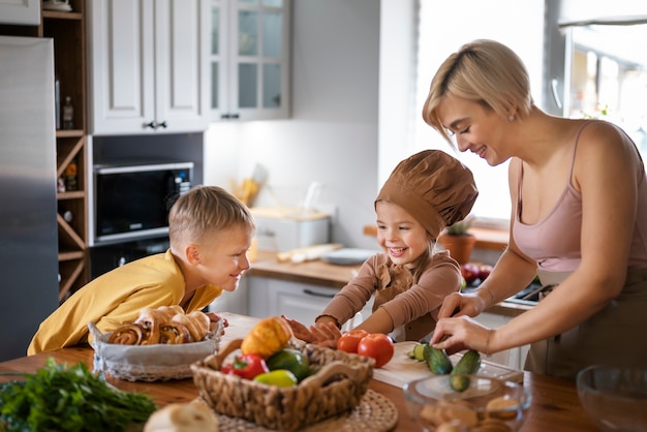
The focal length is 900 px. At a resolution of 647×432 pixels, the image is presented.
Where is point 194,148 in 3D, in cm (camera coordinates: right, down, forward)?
(-63, -33, 445)

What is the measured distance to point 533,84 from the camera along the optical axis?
426 cm

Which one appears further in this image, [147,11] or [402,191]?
[147,11]

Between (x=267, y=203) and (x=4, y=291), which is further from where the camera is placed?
(x=267, y=203)

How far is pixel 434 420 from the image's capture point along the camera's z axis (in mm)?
1453

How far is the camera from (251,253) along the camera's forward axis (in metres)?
4.44

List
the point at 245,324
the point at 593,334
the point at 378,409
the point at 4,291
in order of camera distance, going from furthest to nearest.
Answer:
the point at 4,291 > the point at 245,324 > the point at 593,334 > the point at 378,409

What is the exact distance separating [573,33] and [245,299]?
1.98 m

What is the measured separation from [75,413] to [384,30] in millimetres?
3323

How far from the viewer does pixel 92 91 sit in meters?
3.79

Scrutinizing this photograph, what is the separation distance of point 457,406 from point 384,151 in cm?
316

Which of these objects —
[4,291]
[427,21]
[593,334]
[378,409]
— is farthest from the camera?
[427,21]

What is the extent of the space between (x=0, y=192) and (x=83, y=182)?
50cm

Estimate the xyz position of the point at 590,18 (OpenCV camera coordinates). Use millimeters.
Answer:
(1193, -883, 4035)

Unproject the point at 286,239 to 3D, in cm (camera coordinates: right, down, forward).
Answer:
(-19, 12, 464)

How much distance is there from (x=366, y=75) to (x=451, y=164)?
2272mm

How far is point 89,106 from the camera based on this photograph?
3.80m

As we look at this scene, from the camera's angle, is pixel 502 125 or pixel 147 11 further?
pixel 147 11

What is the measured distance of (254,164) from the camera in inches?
198

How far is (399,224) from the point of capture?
7.57 ft

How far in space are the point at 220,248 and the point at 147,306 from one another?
0.27 metres

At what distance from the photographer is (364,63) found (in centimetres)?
450

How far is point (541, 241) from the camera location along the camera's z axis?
2010 mm
